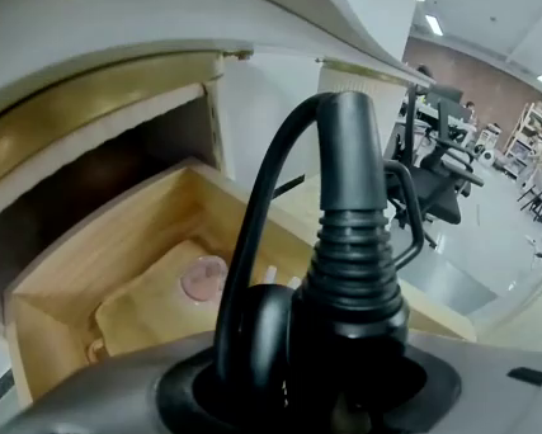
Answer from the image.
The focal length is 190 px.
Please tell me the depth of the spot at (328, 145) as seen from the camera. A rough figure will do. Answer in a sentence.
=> Its depth is about 64 millimeters.
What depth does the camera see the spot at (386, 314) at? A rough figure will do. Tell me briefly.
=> 52 millimeters, roughly.
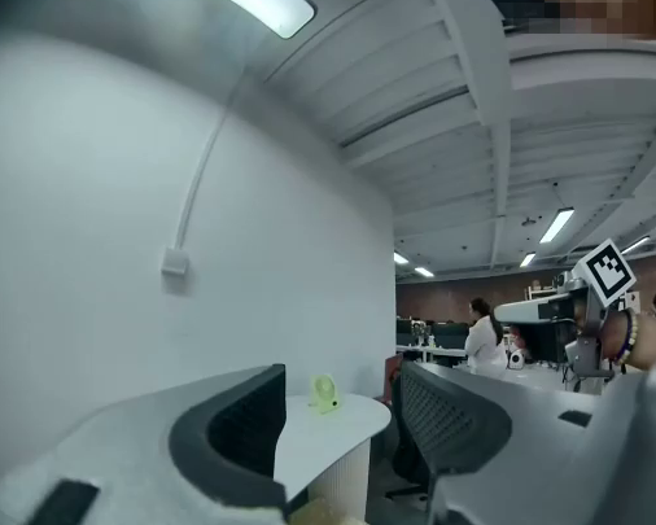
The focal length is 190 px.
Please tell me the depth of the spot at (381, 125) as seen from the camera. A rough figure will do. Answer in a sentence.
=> Its depth is about 1379 millimeters.
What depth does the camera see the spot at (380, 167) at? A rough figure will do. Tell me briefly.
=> 1929 millimeters, roughly.
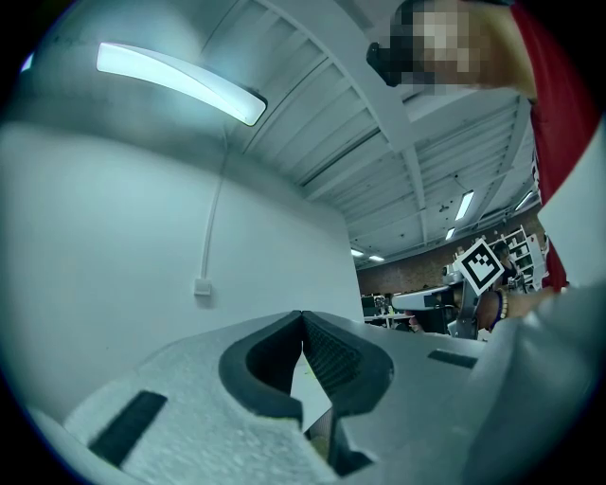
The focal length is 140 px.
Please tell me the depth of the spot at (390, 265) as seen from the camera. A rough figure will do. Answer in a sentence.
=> Its depth is about 4684 millimeters.
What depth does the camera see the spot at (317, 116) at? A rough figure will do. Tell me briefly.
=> 1004 millimeters, roughly.
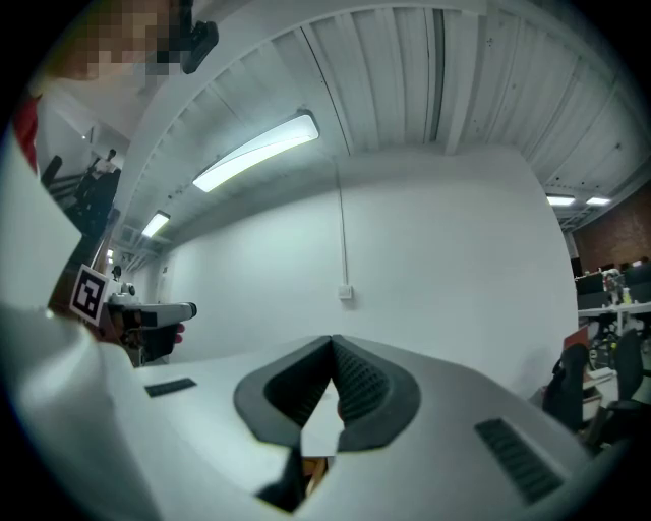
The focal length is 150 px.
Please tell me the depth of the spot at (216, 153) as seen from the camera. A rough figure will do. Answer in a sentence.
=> Its depth is about 1125 millimeters.
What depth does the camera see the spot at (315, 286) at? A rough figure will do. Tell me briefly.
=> 1114 millimeters, roughly.
